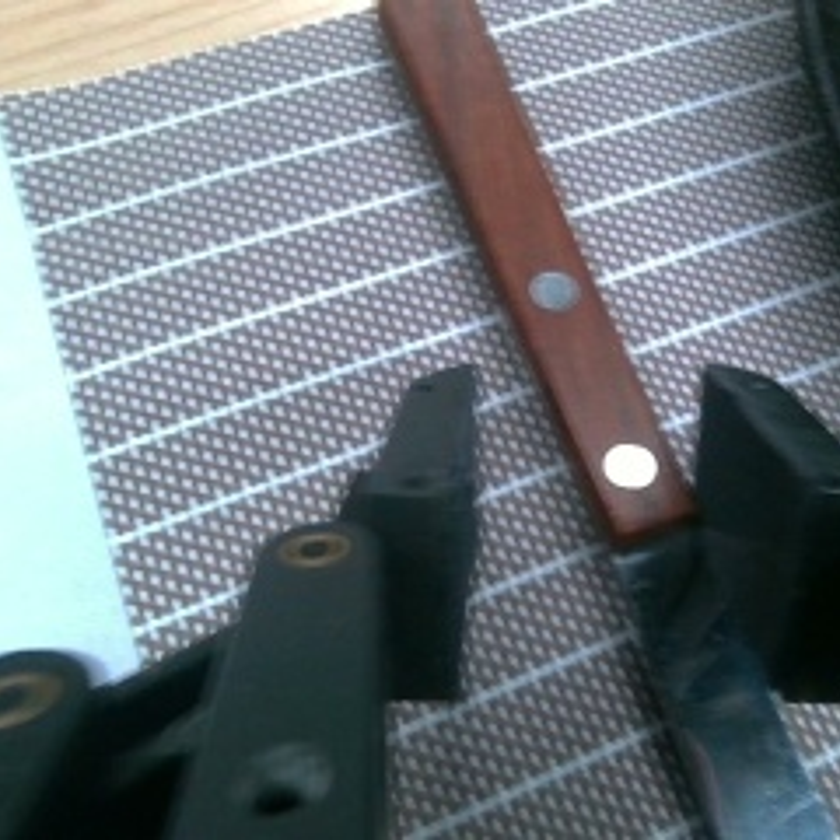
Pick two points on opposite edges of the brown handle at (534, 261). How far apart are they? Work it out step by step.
Real span ≈ 1.3 cm
Opposite edges: (495, 279), (575, 243)
Apparent span = √((575 − 495)² + (279 − 243)²) = 88 px
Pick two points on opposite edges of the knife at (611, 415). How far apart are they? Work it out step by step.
Real span ≈ 1.2 cm
Opposite edges: (562, 436), (647, 401)
Apparent span = √((647 − 562)² + (436 − 401)²) = 92 px
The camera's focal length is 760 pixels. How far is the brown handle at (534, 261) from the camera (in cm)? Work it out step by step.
Depth = focal length × real span ÷ apparent span = 760 × 1.3 ÷ 88 = 11.2 cm
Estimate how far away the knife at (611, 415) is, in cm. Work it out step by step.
Depth = focal length × real span ÷ apparent span = 760 × 1.2 ÷ 92 = 9.9 cm
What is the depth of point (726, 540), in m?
0.09
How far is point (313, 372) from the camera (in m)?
0.11
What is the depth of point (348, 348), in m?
0.12
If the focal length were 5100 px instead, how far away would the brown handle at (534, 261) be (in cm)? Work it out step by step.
Depth = focal length × real span ÷ apparent span = 5100 × 1.3 ÷ 88 = 75.3 cm
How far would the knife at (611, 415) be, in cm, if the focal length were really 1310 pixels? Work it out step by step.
Depth = focal length × real span ÷ apparent span = 1310 × 1.2 ÷ 92 = 17.1 cm
